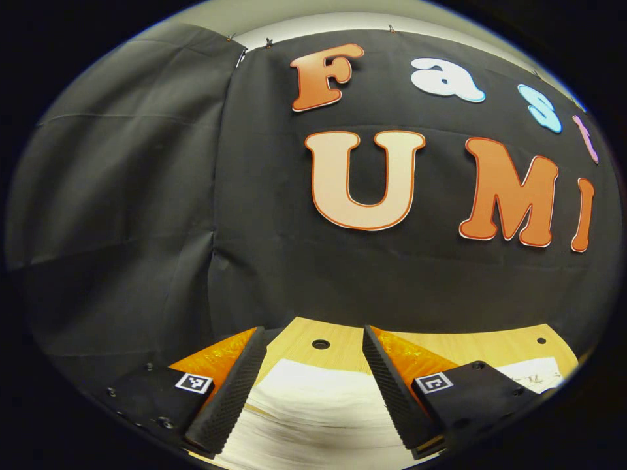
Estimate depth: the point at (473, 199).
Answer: 44.4 cm
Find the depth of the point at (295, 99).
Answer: 56.8 cm
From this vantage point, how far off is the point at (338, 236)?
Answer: 58.7 cm
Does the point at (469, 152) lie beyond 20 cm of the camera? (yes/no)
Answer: yes
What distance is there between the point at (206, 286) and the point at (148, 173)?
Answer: 45.0 cm
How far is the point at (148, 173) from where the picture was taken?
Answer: 44.4 cm
